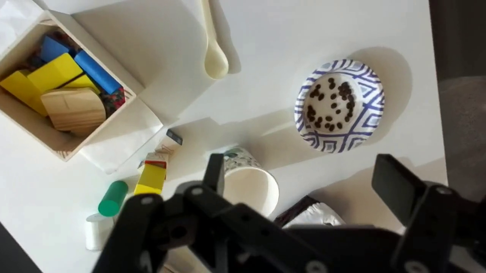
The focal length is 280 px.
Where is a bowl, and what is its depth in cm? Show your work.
Position in the image: (340, 102)
Edges: (305, 140), (373, 71)
Apparent size = √((373 − 305)² + (140 − 71)²) = 97 px
Real size ≈ 14.8 cm
Depth = focal length × real size ÷ apparent size = 280 × 14.8 ÷ 97 = 42.7 cm
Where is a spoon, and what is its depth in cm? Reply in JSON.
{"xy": [216, 65], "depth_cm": 41.8}
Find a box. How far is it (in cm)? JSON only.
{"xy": [63, 143], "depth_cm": 38.0}
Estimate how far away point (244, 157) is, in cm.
41.0
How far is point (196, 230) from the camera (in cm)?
11.6
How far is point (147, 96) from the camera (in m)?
0.420
